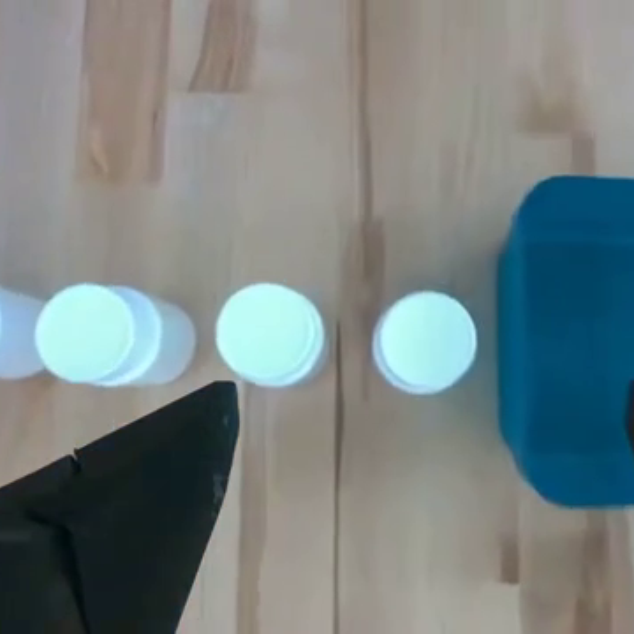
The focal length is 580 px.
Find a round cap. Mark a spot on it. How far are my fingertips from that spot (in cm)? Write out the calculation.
Where the fingertips would meet: pixel (449, 409), depth ≈ 10.9 cm
Round cap: pixel (425, 340), depth ≈ 21.4 cm
Ahead = object depth - fingertip depth = 21.4 - 10.9 = 10.5 cm
Right of the fingertips ≈ 0.1 cm
Down from the fingertips ≈ -0.8 cm
Total distance = √(ahead² + right² + down²) = √(10.5² + 0.1² + (-0.8)²) = 10.5 cm
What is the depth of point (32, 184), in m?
0.282
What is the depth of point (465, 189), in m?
0.295
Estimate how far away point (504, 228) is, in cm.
29.4
